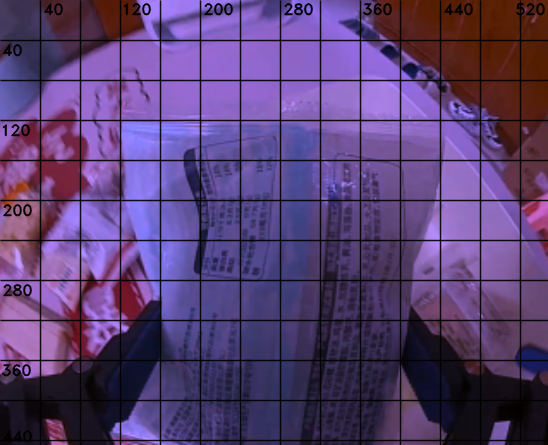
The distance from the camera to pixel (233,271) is 0.090m.
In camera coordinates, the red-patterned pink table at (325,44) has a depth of 0.406m.
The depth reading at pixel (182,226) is 0.097m.
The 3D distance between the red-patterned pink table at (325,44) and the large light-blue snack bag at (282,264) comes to 0.444m.
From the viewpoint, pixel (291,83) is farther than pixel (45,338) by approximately 0.155m.
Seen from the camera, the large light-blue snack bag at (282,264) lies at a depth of 0.088m.
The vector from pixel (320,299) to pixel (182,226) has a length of 0.051m.
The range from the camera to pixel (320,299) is 0.084m.
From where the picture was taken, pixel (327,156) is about 0.093m away.
